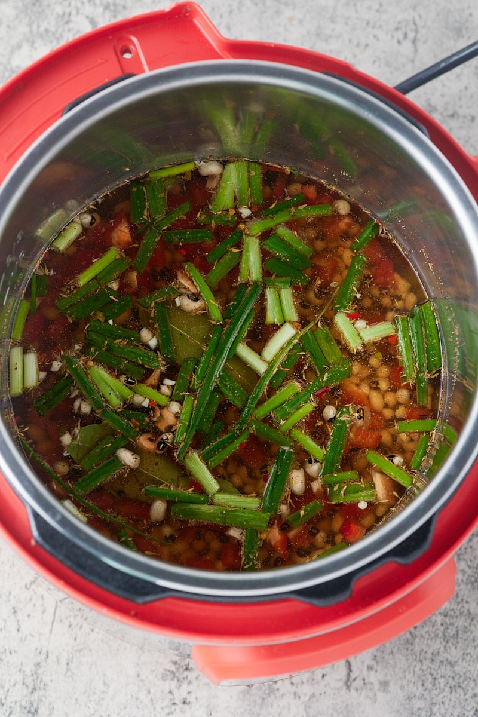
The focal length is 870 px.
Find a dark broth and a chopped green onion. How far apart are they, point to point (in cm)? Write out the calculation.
Dark broth: at (190, 334), depth ~ 42.9 cm
Chopped green onion: at (221, 358), depth ~ 42.4 cm
Offset in the image plane ~ 1.9 cm
Depth offset = 42.9 - 42.4 = 0.5 cm
Distance = sqrt(offset in the image plane**2 + depth offset**2) = sqrt(1.9**2 + 0.5**2) = 2.0 cm
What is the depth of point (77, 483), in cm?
41.3
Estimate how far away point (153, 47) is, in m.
0.382
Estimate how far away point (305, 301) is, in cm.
43.6
